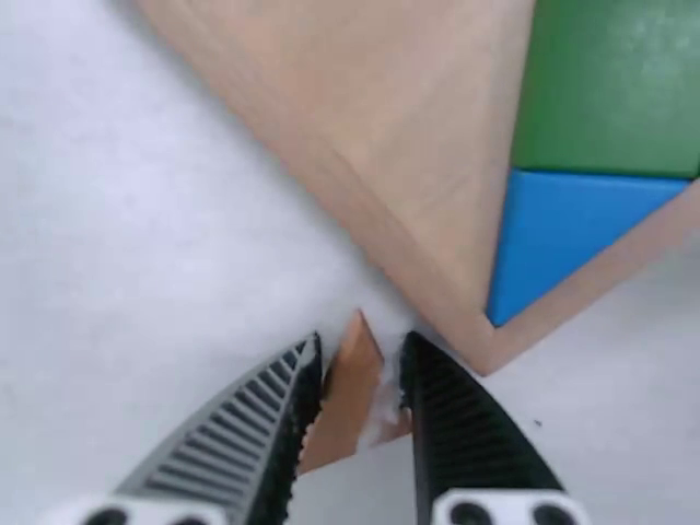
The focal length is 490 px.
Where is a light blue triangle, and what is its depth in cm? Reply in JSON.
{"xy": [569, 224], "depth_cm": 9.6}
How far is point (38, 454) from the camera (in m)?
0.127
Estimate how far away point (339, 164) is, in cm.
10.1
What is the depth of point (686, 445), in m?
0.123
